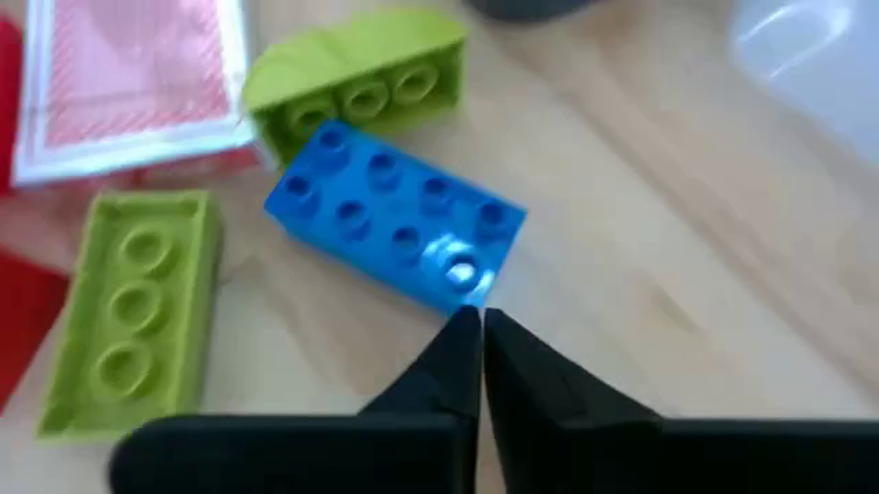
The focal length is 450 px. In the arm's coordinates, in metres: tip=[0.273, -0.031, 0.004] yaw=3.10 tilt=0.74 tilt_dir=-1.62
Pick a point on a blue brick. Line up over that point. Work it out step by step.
Blue brick: pixel (394, 217)
Spot straight below the gripper: (477, 338)
Gap right in the picture ≈ -0.022 m
Gap up in the picture ≈ 0.028 m
Picture right, in the arm's axes = (cos(yaw), sin(yaw)) = (cos(3.10), sin(3.10)) = (-0.999, 0.042)
Picture up, in the arm's axes = (-sin(yaw), cos(yaw)) = (-0.042, -0.999)
Move = gap right × picture right + gap up × picture up = -0.022 × (-0.999, 0.042) + 0.028 × (-0.042, -0.999) = (0.021, -0.029) m
Target = tip + move = (0.273, -0.031) + (0.021, -0.029) = (0.294, -0.060) m
Length of the move = √(0.021² + (-0.029)²) = 0.036 m
Lined up before the move (within 0.02 m)? 0.036 ≥ 0.02, so no
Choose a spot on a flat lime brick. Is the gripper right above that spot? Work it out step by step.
Flat lime brick: pixel (132, 305)
Spot straight below the gripper: (477, 338)
Gap right in the picture ≈ -0.092 m
Gap up in the picture ≈ 0.007 m
Picture right, in the arm's axes = (cos(yaw), sin(yaw)) = (cos(3.10), sin(3.10)) = (-0.999, 0.042)
Picture up, in the arm's axes = (-sin(yaw), cos(yaw)) = (-0.042, -0.999)
Move = gap right × picture right + gap up × picture up = -0.092 × (-0.999, 0.042) + 0.007 × (-0.042, -0.999) = (0.092, -0.011) m
Target = tip + move = (0.273, -0.031) + (0.092, -0.011) = (0.365, -0.042) m
Length of the move = √(0.092² + (-0.011)²) = 0.093 m
Lined up (within 0.02 m)? 0.093 ≥ 0.02, so no
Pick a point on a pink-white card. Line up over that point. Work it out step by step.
Pink-white card: pixel (132, 77)
Spot straight below the gripper: (477, 338)
Gap right in the picture ≈ -0.103 m
Gap up in the picture ≈ 0.074 m
Picture right, in the arm's axes = (cos(yaw), sin(yaw)) = (cos(3.10), sin(3.10)) = (-0.999, 0.042)
Picture up, in the arm's axes = (-sin(yaw), cos(yaw)) = (-0.042, -0.999)
Move = gap right × picture right + gap up × picture up = -0.103 × (-0.999, 0.042) + 0.074 × (-0.042, -0.999) = (0.100, -0.078) m
Target = tip + move = (0.273, -0.031) + (0.100, -0.078) = (0.373, -0.109) m
Length of the move = √(0.100² + (-0.078)²) = 0.127 m
Lined up before the move (within 0.02 m)? 0.127 ≥ 0.02, so no
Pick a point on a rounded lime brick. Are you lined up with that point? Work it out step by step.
Rounded lime brick: pixel (355, 80)
Spot straight below the gripper: (477, 338)
Gap right in the picture ≈ -0.035 m
Gap up in the picture ≈ 0.071 m
Picture right, in the arm's axes = (cos(yaw), sin(yaw)) = (cos(3.10), sin(3.10)) = (-0.999, 0.042)
Picture up, in the arm's axes = (-sin(yaw), cos(yaw)) = (-0.042, -0.999)
Move = gap right × picture right + gap up × picture up = -0.035 × (-0.999, 0.042) + 0.071 × (-0.042, -0.999) = (0.032, -0.072) m
Target = tip + move = (0.273, -0.031) + (0.032, -0.072) = (0.305, -0.103) m
Length of the move = √(0.032² + (-0.072)²) = 0.079 m
Lined up (within 0.02 m)? 0.079 ≥ 0.02, so no
